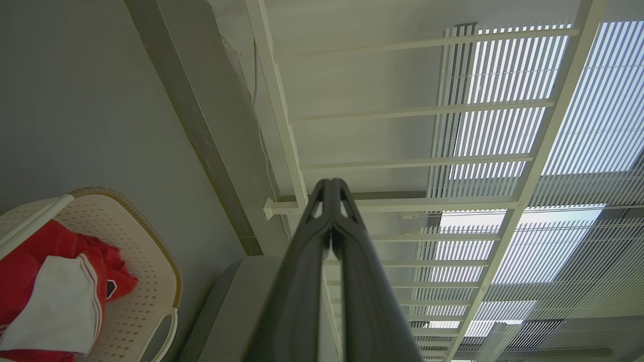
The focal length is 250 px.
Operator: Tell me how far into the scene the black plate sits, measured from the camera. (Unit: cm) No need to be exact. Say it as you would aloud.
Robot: Black plate not found.
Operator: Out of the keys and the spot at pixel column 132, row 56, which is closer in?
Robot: Not in frame.
